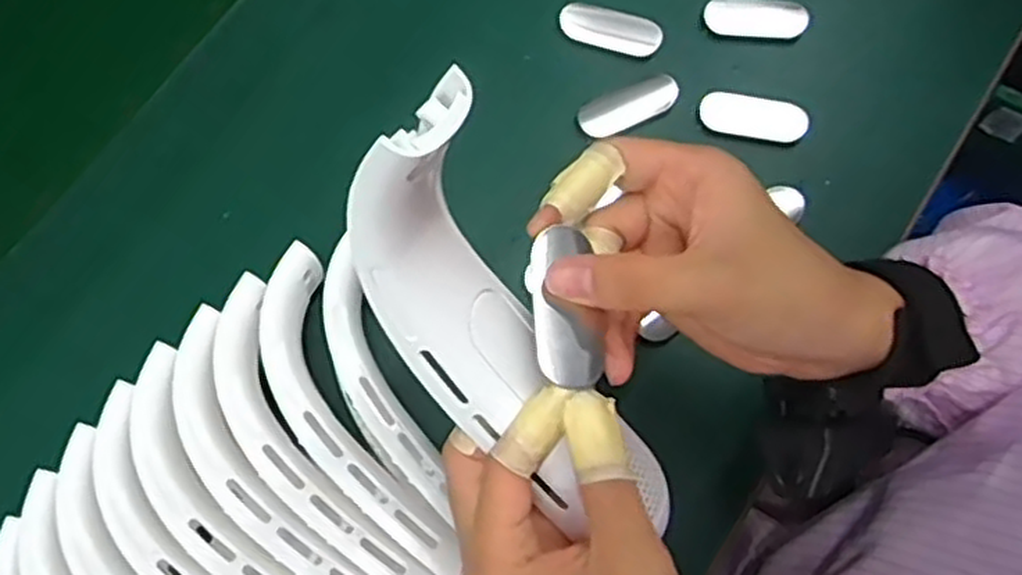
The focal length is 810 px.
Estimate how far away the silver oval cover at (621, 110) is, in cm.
45.6
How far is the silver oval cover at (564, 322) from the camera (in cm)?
28.9
